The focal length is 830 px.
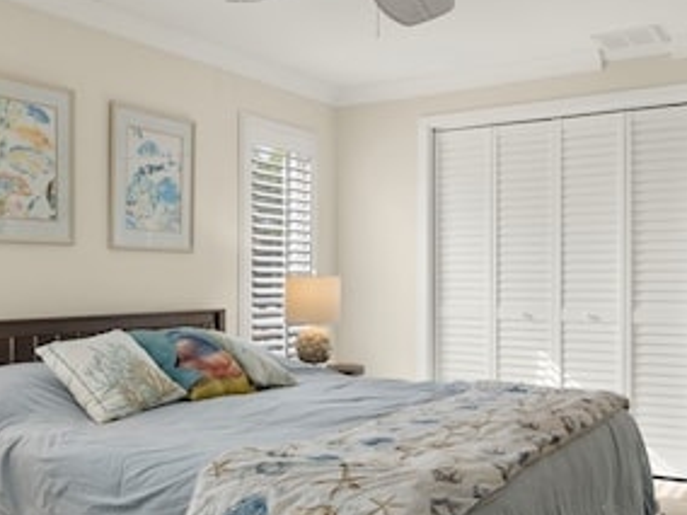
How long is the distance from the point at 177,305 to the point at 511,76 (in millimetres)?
2638

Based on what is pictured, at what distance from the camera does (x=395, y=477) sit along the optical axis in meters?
2.05

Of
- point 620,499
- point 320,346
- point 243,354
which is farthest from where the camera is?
point 320,346

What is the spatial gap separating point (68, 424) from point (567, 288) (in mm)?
3499

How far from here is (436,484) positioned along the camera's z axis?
200cm

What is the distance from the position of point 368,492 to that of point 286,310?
3100 millimetres

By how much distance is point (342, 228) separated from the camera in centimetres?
617

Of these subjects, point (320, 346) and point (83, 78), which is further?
point (320, 346)

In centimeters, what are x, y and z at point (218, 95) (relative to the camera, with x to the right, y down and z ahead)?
(-76, -97, 495)

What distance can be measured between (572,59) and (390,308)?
2009 mm

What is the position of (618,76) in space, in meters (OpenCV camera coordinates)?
(1.64, -1.09, 5.24)

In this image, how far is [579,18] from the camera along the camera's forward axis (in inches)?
180

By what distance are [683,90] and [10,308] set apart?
3.92m

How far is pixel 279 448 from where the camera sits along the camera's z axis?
2.40 metres

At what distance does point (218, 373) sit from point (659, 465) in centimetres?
292

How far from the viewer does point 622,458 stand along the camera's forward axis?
3.27 metres

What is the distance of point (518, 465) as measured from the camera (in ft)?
7.54

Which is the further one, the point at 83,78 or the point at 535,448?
the point at 83,78

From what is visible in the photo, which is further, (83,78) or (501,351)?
(501,351)

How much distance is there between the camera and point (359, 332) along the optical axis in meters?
6.05

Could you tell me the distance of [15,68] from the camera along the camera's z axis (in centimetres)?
369

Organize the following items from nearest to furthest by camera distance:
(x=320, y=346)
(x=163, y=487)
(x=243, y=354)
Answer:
(x=163, y=487), (x=243, y=354), (x=320, y=346)

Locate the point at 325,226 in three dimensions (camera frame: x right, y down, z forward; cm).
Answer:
(-15, -22, 603)
